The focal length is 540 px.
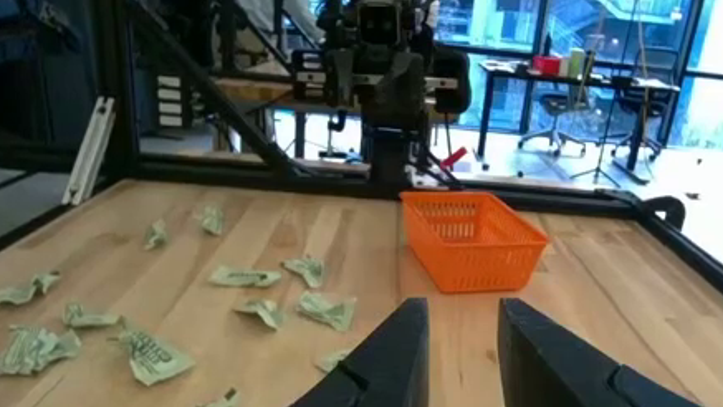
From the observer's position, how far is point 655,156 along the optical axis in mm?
4006

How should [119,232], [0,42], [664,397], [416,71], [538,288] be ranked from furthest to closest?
[0,42], [119,232], [416,71], [538,288], [664,397]

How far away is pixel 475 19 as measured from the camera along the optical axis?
12.872 feet

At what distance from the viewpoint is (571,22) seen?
384.6cm

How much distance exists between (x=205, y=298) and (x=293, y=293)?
7.3 cm

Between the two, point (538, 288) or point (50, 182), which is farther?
point (50, 182)

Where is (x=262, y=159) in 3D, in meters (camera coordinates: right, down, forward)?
(-0.132, -0.058, 0.761)

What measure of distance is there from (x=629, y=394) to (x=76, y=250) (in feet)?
1.880

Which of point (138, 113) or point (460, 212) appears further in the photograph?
point (138, 113)

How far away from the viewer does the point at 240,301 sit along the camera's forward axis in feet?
1.549

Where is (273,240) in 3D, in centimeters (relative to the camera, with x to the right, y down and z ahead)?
(-9.3, 4.1, 59.9)

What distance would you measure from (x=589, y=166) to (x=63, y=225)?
360.7cm

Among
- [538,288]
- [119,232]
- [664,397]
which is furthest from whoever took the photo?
[119,232]

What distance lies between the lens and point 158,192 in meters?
0.728

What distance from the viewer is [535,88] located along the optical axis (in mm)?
3878

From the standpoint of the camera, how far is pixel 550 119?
3.964m

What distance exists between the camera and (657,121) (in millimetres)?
3899

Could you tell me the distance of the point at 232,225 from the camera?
63.5 cm

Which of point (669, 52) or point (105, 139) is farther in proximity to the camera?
point (669, 52)

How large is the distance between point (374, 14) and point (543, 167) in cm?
314.3

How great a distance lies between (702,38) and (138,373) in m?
4.517

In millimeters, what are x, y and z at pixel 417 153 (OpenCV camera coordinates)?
(81, -70, 767)

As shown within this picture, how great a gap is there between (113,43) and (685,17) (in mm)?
4192
